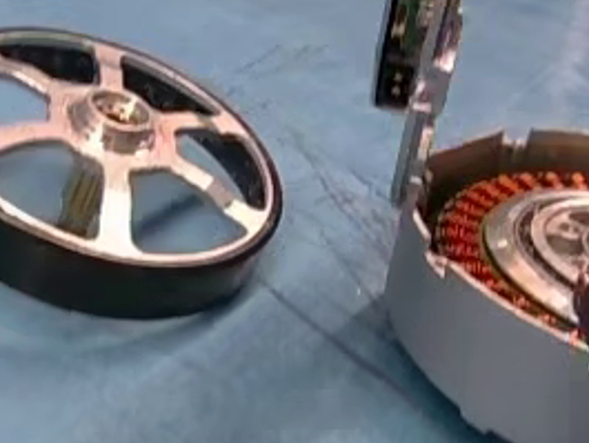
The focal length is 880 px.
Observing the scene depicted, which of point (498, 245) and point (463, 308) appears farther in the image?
point (498, 245)

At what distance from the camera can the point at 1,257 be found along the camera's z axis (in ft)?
0.523

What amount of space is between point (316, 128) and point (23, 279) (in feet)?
0.439

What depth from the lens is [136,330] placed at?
0.572 feet

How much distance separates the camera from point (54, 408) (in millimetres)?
151

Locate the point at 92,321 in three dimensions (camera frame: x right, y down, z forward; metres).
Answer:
(-0.041, 0.020, 0.174)

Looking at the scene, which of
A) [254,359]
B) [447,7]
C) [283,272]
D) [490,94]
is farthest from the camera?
[490,94]

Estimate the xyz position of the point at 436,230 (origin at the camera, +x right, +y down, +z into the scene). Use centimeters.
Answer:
(2.9, 0.2, 18.2)

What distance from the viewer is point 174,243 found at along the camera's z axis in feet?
0.671

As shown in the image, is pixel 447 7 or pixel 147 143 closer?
pixel 447 7

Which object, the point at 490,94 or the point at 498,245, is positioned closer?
the point at 498,245

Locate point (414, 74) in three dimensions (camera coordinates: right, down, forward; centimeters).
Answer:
(2.0, -2.5, 15.3)

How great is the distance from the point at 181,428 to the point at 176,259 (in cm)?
3.4

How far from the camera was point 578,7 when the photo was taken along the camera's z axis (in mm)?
475

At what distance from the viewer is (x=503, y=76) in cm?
36.4

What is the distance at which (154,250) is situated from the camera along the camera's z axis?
20.1cm

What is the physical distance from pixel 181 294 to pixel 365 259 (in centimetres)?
5.7

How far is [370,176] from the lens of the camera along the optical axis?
0.252m

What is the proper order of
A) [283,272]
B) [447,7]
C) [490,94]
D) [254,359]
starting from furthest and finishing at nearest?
[490,94], [283,272], [254,359], [447,7]

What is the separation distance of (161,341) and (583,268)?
8.1 cm

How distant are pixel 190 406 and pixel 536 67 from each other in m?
0.271

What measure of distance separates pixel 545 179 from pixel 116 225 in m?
0.098

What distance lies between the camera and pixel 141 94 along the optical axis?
0.227 m
